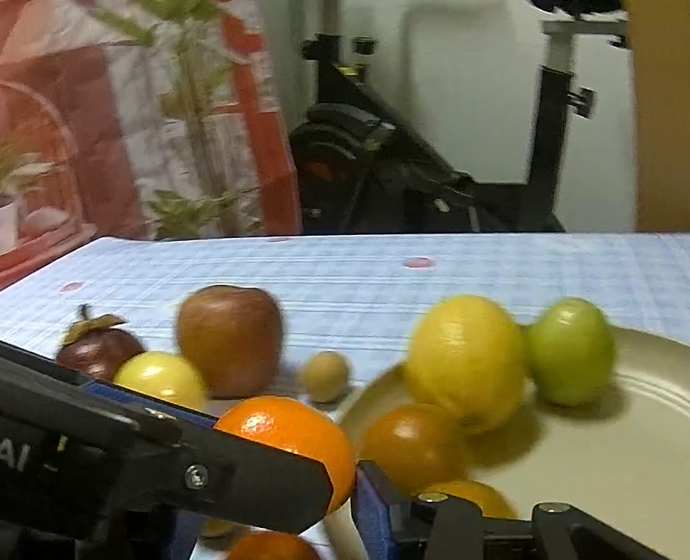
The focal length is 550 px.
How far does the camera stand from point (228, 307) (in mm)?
281

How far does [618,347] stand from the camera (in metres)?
0.270

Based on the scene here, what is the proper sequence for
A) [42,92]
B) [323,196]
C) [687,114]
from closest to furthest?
[687,114] → [42,92] → [323,196]

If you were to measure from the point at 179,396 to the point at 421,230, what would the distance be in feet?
3.174

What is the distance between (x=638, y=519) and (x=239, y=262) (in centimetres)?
41.7

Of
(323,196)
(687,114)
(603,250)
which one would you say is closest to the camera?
(603,250)

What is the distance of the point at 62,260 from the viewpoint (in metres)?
0.639

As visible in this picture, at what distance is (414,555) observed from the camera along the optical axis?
0.293ft

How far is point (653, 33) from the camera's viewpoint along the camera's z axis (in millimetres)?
499

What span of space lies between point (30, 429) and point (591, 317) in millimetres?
233

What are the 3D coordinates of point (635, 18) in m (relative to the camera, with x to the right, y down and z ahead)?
(0.325, -0.289, 0.504)

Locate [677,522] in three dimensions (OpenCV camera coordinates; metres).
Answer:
(0.133, 0.088, 0.174)

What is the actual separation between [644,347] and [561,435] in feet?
0.261

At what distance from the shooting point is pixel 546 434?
233 millimetres

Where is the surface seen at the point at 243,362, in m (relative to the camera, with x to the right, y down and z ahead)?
(-0.051, 0.041, 0.278)

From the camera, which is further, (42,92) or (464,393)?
(42,92)

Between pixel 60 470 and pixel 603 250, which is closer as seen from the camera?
pixel 60 470

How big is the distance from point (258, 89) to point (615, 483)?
118.5cm

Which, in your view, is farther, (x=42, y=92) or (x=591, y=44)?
(x=591, y=44)

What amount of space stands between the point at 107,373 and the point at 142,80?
92.5 centimetres

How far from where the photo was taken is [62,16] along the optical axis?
87.1 cm

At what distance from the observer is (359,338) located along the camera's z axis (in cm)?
35.0

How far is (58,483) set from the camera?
0.190ft
